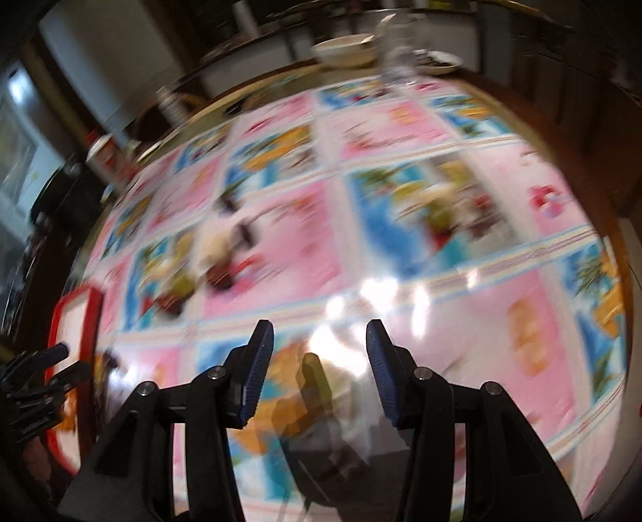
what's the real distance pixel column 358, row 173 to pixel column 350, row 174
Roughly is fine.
7 mm
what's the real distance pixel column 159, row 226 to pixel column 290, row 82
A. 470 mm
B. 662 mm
A. 470 mm
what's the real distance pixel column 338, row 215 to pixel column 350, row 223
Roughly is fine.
15 mm
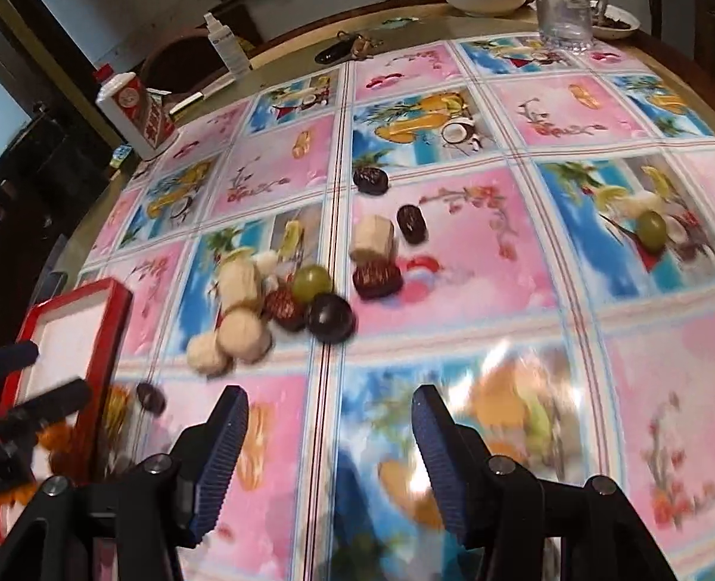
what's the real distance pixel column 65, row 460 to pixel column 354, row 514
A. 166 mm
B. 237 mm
B. 237 mm
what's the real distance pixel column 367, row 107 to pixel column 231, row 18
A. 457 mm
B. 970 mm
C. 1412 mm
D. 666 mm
C. 1412 mm
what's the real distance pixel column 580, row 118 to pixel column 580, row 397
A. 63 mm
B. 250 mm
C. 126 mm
B. 250 mm
